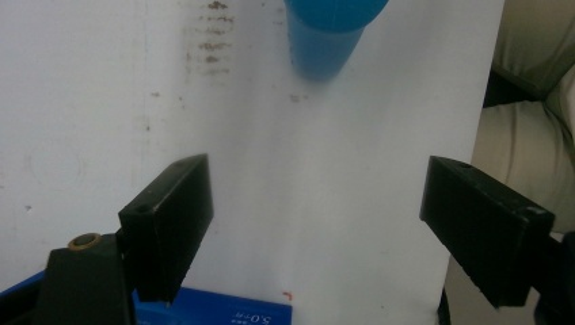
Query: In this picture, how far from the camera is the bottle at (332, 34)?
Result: Roughly 4.6 inches.
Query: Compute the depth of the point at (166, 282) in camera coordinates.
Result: Roughly 2.8 inches.
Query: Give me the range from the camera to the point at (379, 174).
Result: Roughly 10.4 inches.
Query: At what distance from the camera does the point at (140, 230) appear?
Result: Roughly 2.7 inches.
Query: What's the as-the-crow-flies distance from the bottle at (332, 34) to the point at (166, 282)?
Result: Roughly 4.1 inches.
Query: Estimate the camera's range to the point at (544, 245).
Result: Roughly 2.6 inches.
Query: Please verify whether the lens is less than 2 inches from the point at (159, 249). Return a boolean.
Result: False
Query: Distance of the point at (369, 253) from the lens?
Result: Roughly 10.8 inches.
